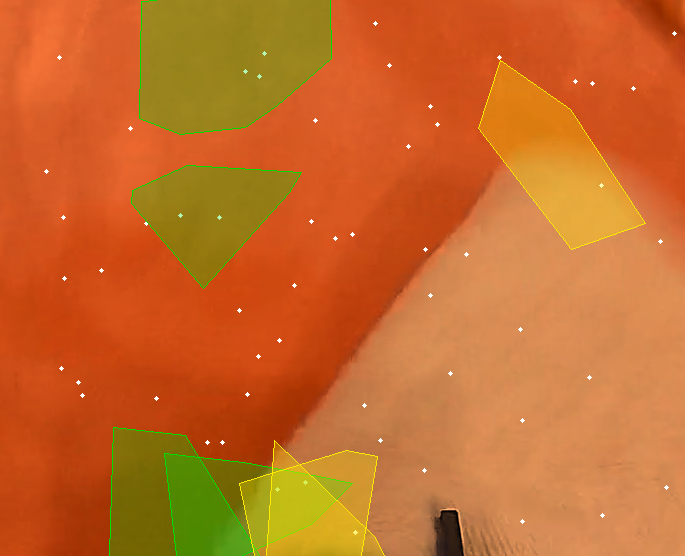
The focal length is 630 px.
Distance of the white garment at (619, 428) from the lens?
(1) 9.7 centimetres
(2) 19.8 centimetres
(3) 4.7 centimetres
2
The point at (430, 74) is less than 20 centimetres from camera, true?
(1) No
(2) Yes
1
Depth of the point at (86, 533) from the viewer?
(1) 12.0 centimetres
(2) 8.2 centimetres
1
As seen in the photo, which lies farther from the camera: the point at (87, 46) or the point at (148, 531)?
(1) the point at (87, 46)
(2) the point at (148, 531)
1
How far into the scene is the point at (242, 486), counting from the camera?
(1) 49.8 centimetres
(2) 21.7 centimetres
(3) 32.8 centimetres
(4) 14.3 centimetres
4
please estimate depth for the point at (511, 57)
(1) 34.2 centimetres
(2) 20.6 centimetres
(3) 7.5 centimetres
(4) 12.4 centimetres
1
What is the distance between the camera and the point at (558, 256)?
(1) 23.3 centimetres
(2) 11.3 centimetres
1
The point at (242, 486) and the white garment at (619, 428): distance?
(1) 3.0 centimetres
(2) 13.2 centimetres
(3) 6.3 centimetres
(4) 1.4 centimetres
2
